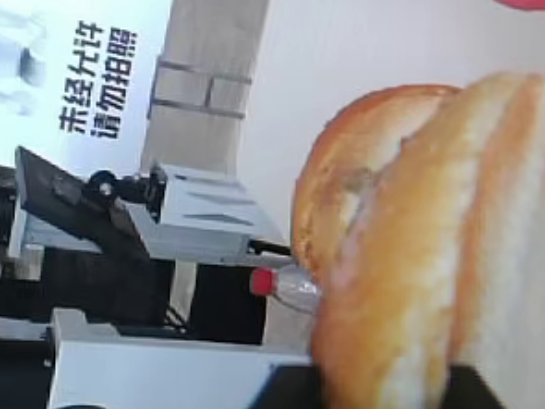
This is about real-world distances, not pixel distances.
dist pixel [93, 139] to pixel [228, 58]: 126 cm
camera range to pixel [93, 139]: 293 cm
estimated 3D distance, pixel [139, 385] to pixel [372, 173]: 68 cm
measured distance pixel [102, 215] to pixel [435, 280]: 116 cm
